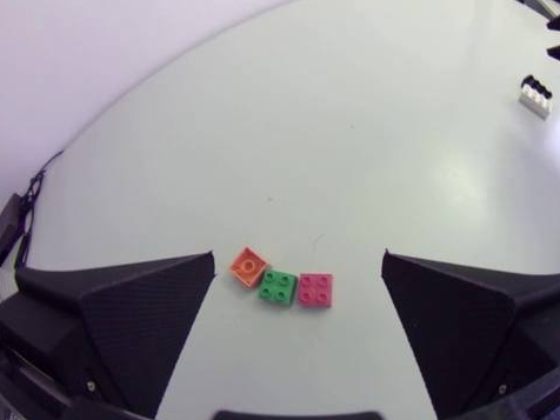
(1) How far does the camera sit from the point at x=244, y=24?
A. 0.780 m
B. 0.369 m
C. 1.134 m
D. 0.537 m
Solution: D. 0.537 m
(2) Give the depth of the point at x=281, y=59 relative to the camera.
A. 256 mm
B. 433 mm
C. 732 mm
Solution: B. 433 mm
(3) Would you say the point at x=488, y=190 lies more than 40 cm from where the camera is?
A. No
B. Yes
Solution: A. No
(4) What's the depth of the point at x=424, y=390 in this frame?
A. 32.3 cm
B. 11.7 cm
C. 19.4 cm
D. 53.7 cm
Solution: C. 19.4 cm
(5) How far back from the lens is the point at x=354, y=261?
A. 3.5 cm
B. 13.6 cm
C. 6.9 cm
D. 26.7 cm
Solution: D. 26.7 cm
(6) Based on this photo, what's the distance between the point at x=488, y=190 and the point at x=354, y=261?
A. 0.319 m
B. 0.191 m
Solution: B. 0.191 m
